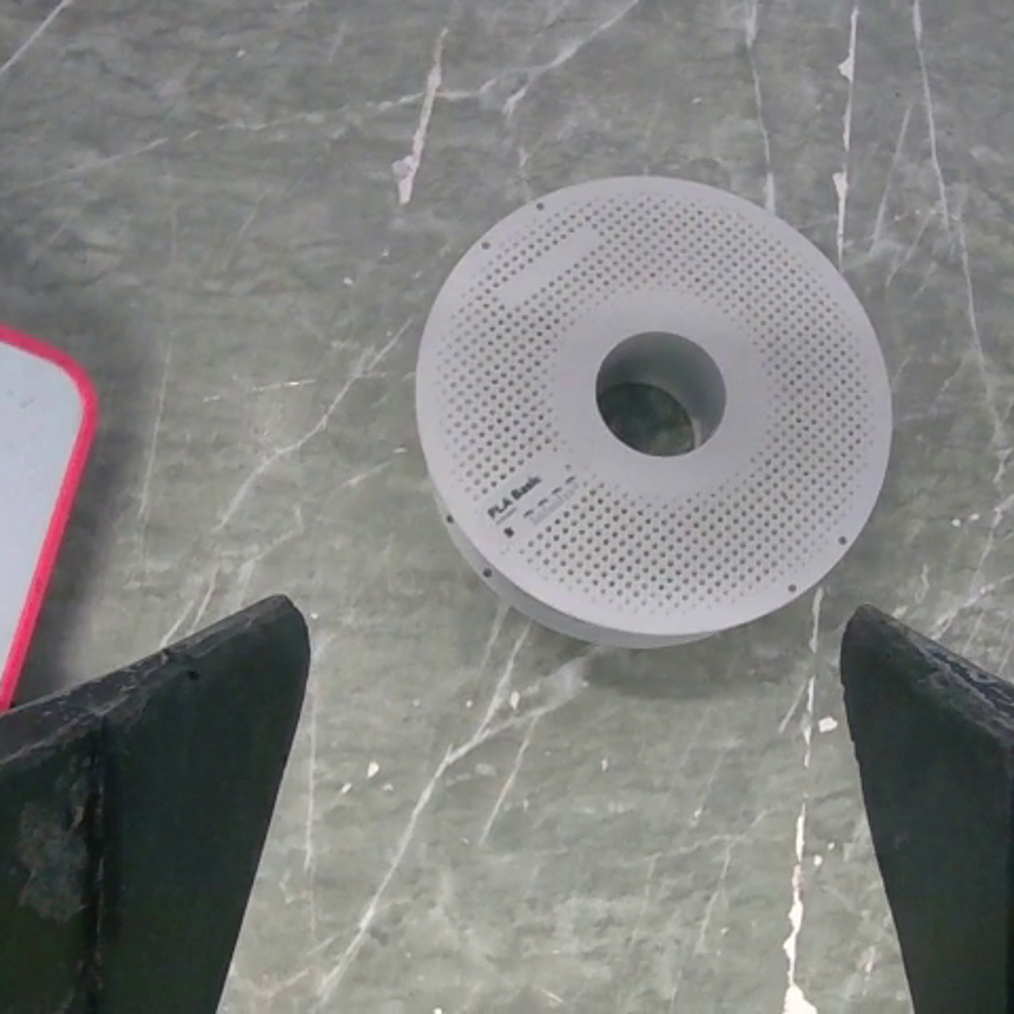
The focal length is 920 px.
How wide is the white perforated spool, so I know how far to open the claw? Approximately 198 millimetres.
What's the range from the camera to the white perforated spool? Approximately 361 millimetres.
